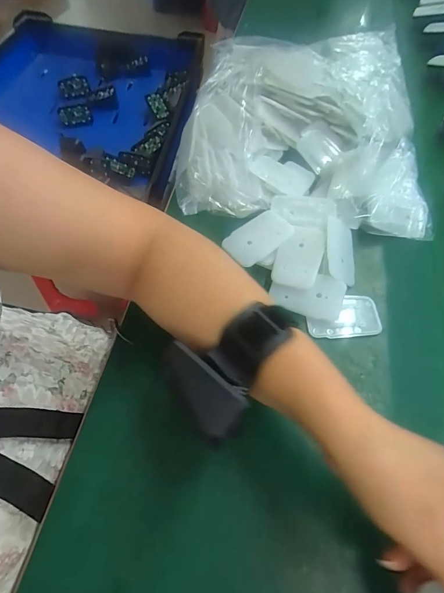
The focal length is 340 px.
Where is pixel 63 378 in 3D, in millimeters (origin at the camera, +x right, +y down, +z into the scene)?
(-159, 83, 342)

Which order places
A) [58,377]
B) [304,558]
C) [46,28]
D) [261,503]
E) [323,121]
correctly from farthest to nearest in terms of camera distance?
[46,28]
[323,121]
[58,377]
[261,503]
[304,558]

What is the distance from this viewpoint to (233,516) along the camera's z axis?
272 millimetres

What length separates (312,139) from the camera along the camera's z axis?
0.418 metres

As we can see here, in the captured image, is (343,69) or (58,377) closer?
(58,377)

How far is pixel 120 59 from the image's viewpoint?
0.813m

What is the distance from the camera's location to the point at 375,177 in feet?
1.142

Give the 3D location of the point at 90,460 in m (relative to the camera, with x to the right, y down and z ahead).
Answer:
(-0.108, 0.136, 0.279)

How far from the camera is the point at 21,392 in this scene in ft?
0.982

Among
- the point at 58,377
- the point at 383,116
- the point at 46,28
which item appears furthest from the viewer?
the point at 46,28

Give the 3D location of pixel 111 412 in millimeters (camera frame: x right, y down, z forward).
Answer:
(-94, 99, 287)

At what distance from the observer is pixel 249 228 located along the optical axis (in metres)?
0.345

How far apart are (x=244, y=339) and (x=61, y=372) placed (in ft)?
0.765

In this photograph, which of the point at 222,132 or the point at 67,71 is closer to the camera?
the point at 222,132

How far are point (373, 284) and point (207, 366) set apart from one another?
0.683 ft

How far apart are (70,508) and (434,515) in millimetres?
253

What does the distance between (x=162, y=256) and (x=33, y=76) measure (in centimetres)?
83.7

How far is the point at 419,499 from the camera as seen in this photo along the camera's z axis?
0.157 meters

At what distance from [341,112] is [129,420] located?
1.337 ft

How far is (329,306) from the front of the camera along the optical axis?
31.4cm

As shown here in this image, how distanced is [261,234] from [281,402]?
18.7cm

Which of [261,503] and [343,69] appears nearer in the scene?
[261,503]

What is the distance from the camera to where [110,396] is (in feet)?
0.941
